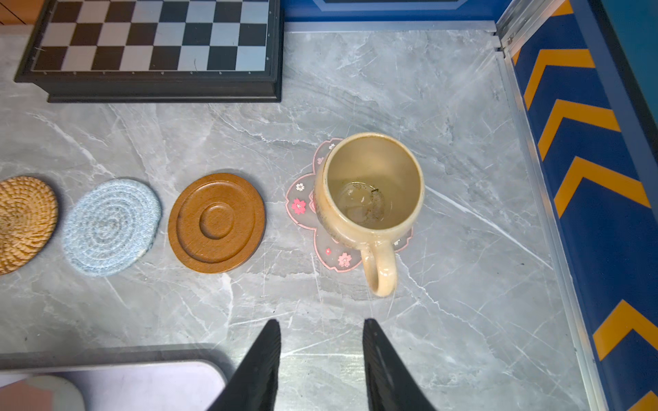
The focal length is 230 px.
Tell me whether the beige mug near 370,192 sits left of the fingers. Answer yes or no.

No

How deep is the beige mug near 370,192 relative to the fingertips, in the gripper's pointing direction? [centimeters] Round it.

Something like 19 cm.

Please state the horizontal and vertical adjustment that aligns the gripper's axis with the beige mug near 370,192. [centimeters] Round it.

Move the gripper 6 cm right and 3 cm down.

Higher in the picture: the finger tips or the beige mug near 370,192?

The beige mug near 370,192 is higher in the picture.

